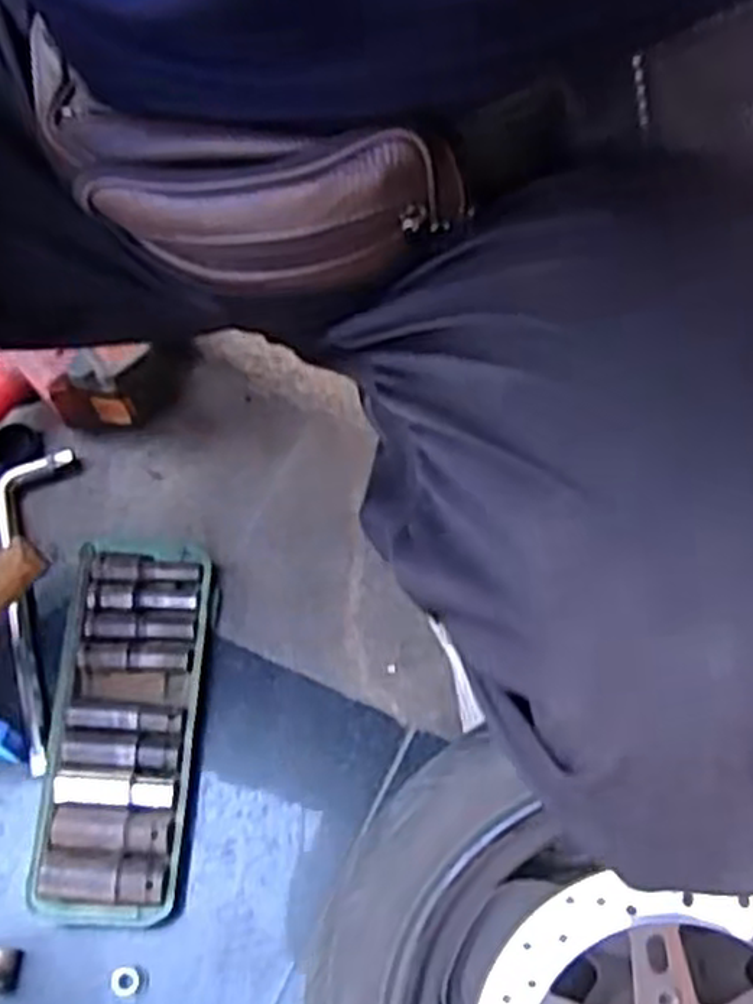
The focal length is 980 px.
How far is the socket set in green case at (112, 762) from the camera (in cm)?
68.8
